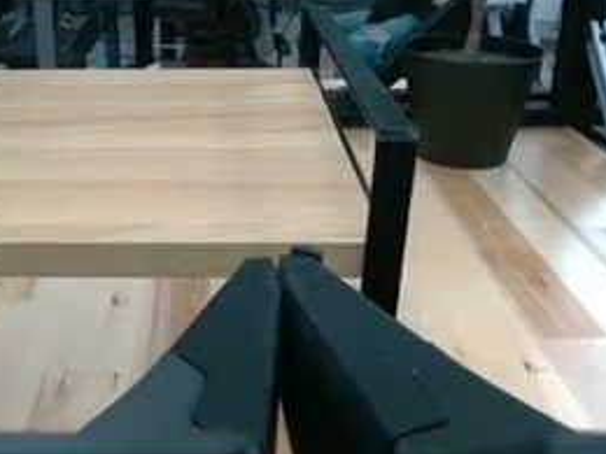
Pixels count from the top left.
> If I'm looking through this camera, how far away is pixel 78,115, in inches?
Approximately 11.2 in
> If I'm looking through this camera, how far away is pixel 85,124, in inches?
Approximately 10.8 in
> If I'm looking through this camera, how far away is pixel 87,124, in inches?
Approximately 10.8 in
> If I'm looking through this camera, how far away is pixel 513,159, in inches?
Approximately 27.2 in
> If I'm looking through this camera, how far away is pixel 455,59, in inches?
Approximately 25.2 in
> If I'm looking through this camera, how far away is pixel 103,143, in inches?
Approximately 10.1 in
